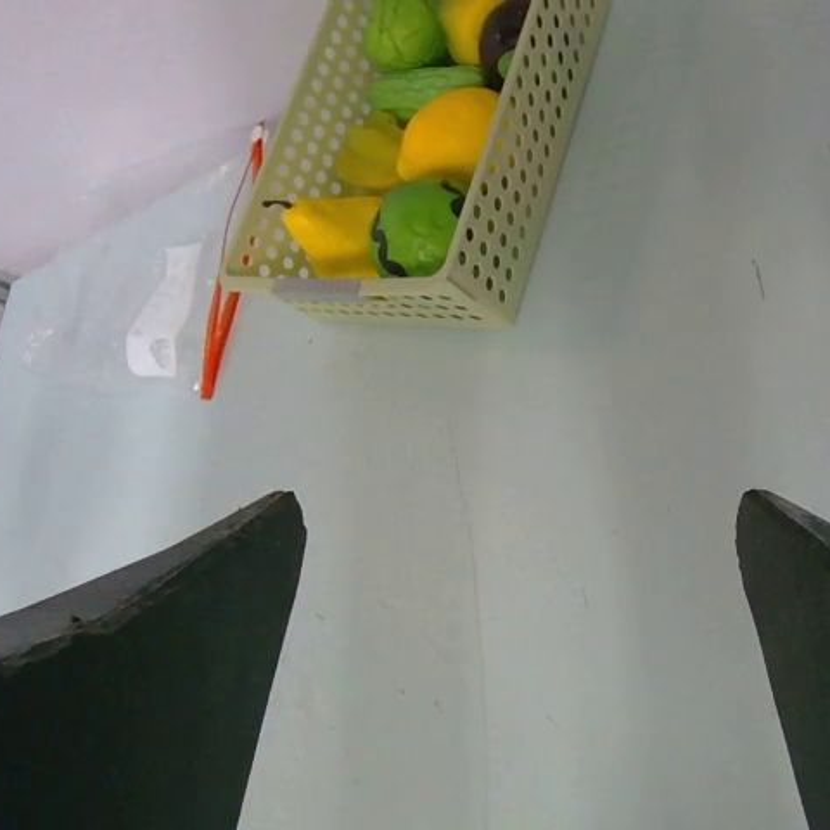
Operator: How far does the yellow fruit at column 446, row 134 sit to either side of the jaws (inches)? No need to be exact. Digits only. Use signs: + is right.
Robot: -2
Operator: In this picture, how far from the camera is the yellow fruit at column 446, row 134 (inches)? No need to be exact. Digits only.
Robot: 19
